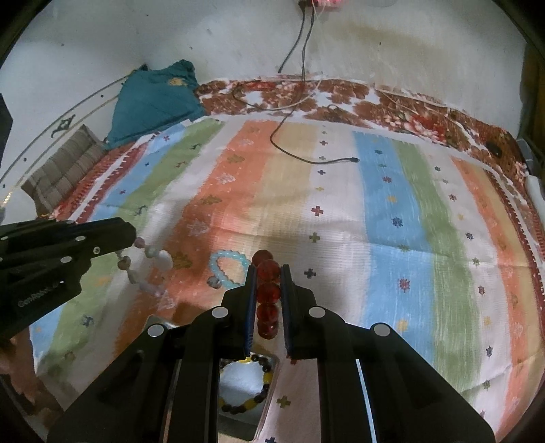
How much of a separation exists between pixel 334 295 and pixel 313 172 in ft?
0.82

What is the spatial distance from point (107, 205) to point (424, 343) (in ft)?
2.16

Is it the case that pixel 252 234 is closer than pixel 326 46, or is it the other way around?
pixel 252 234

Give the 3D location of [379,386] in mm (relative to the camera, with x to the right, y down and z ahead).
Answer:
(33, 51, 44)

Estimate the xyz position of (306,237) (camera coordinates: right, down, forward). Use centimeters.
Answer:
(5.1, 2.1, 30.8)

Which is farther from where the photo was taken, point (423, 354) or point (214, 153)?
point (214, 153)

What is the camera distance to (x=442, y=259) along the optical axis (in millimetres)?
255

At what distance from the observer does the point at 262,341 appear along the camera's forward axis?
0.720 feet

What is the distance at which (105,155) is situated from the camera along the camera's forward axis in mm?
558

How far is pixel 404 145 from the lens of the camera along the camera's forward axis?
481 mm

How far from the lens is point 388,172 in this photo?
1.304ft

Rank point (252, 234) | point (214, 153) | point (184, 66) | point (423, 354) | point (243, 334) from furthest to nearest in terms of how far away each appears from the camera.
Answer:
point (184, 66) → point (214, 153) → point (252, 234) → point (423, 354) → point (243, 334)

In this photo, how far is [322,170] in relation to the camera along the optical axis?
408 millimetres

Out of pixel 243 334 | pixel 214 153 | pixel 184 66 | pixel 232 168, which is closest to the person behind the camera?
pixel 243 334

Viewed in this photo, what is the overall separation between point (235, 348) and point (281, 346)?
18.2 cm

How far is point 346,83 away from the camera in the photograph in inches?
26.24

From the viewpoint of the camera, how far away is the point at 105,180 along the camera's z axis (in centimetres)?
46.3

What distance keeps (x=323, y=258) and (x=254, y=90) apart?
744mm

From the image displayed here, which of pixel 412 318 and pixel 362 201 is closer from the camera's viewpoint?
pixel 412 318

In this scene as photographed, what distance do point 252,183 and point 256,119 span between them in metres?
0.30

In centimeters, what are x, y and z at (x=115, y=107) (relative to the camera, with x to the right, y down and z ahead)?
(-71.9, -53.2, 65.2)

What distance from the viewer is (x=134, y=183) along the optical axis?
0.44 metres

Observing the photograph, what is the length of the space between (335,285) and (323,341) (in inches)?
8.26
